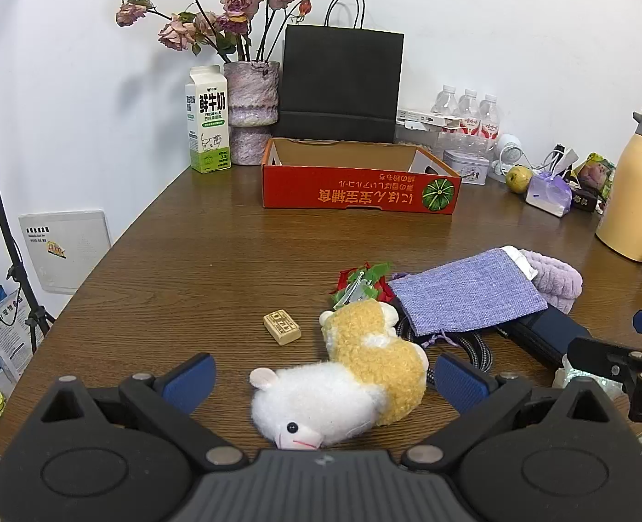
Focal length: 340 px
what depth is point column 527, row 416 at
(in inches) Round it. 3 in from the camera.
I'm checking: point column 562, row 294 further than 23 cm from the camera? Yes.
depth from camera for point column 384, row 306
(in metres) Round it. Point column 384, row 306 sits about 0.26 m away.
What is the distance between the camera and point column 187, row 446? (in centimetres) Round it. About 6 cm.
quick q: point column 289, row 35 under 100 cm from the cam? Yes.
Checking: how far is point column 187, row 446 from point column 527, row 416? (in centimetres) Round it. I'd say 9 cm.
